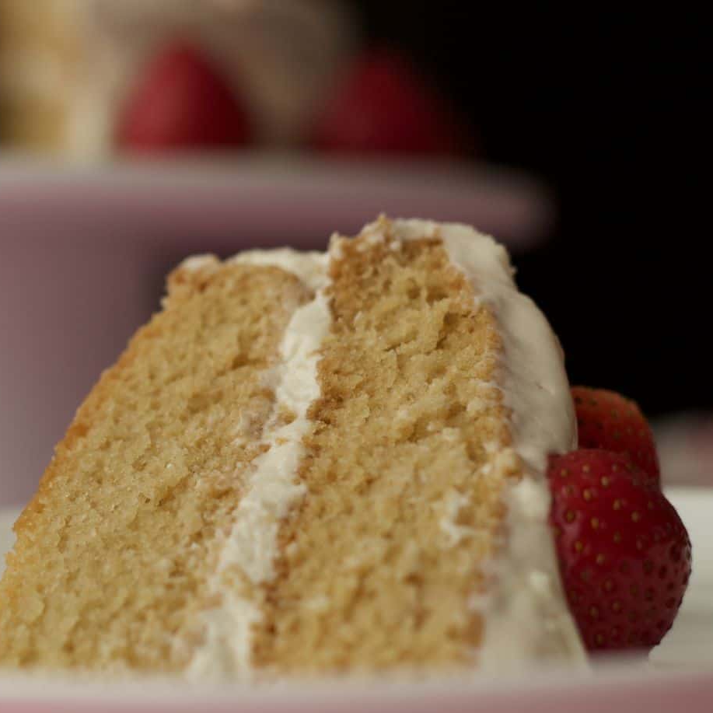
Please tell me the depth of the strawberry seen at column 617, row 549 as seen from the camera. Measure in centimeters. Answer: It's about 35.2 centimetres away.
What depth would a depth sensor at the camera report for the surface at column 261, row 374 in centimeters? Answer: 41.7 centimetres.
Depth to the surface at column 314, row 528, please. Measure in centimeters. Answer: The surface at column 314, row 528 sits about 37.3 centimetres away.
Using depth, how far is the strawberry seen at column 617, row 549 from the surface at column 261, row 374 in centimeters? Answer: It's about 8.6 centimetres.
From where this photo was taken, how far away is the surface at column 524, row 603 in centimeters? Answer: 34.2 centimetres from the camera.
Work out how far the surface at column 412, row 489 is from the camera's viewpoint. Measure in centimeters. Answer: Around 36.9 centimetres.
